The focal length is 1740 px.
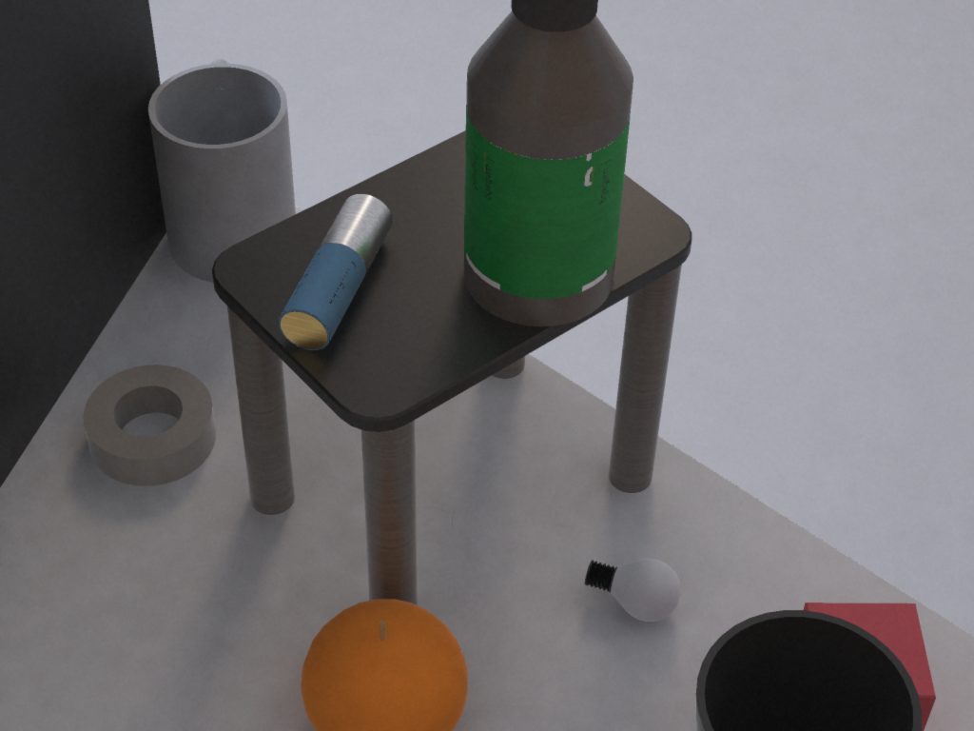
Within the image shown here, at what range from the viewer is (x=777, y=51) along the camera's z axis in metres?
2.246

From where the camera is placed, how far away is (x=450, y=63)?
7.265 ft

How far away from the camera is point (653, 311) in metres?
0.726

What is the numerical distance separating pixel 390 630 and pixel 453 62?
161.1cm

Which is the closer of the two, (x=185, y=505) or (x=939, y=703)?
(x=939, y=703)

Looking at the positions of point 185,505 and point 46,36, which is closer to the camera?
point 46,36

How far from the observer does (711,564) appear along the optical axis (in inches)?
30.85

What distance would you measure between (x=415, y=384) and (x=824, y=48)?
1.719 meters

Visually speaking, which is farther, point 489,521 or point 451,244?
point 489,521

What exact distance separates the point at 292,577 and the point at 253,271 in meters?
0.155

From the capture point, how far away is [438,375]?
2.150 ft

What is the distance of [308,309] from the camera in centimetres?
64.8

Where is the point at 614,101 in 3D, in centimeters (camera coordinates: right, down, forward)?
(4.5, -9.3, 61.1)

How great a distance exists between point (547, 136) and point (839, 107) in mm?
1635

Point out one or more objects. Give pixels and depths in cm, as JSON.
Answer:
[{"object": "battery", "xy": [335, 272], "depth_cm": 66.3}]

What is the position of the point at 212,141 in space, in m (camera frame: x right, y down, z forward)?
(-0.144, -0.118, 0.915)

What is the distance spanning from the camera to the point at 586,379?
183.8 centimetres

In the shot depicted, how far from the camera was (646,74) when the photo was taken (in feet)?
7.240
